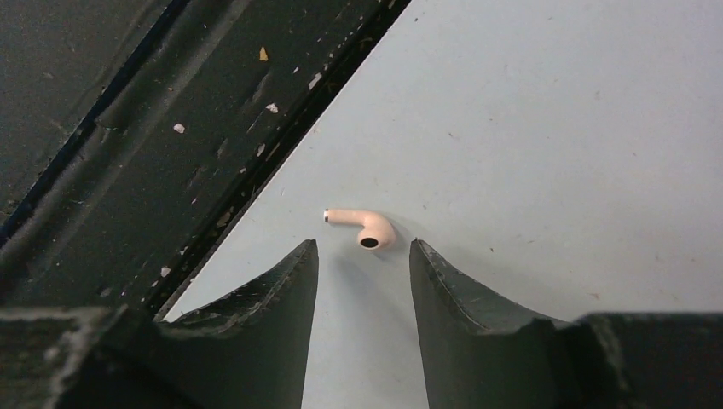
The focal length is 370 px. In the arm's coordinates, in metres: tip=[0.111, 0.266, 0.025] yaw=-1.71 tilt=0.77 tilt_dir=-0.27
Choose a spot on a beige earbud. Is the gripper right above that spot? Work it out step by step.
Beige earbud: at (375, 239)
Going straight down, the gripper lands at: (360, 242)
Error right in the picture ≈ 0.006 m
Error up in the picture ≈ 0.002 m
Picture right, in the arm's axes = (cos(yaw), sin(yaw)) = (cos(-1.71), sin(-1.71)) = (-0.139, -0.990)
Picture up, in the arm's axes = (-sin(yaw), cos(yaw)) = (0.990, -0.139)
Move = error right · picture right + error up · picture up = 0.006 · (-0.139, -0.990) + 0.002 · (0.990, -0.139) = (0.001, -0.006) m
New position = tip + move = (0.111, 0.266) + (0.001, -0.006) = (0.112, 0.260) m
Distance to move = √(0.001² + (-0.006)²) = 0.006 m
Lined up (within 0.02 m)? 0.006 < 0.02, so yes
